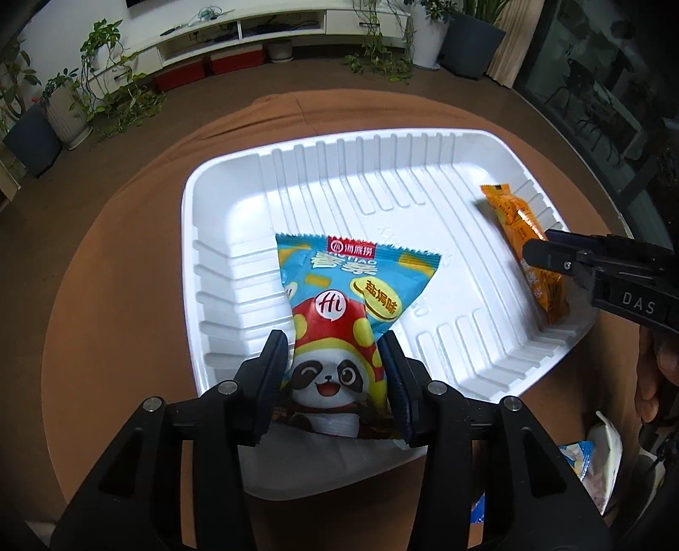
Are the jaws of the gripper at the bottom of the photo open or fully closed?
Open, with a gap between them
In this image, is the orange bar seen at (518,244) over 8 centimetres away from the camera? Format: JSON
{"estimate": true}
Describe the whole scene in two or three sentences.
A white ribbed plastic tray sits on a round table covered with a brown cloth, holding a blue snack bag with a panda on it and a smaller orange packet. One black gripper is positioned around the blue bag, while a second black gripper reaches towards the orange packet from the right. Potted plants and a long white cabinet stand in the background.
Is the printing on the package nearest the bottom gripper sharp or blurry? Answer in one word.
Sharp
Give the depth of the blue panda snack bag seen at (343,313) relative to the camera. [centimetres] Format: JSON
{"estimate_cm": 11}
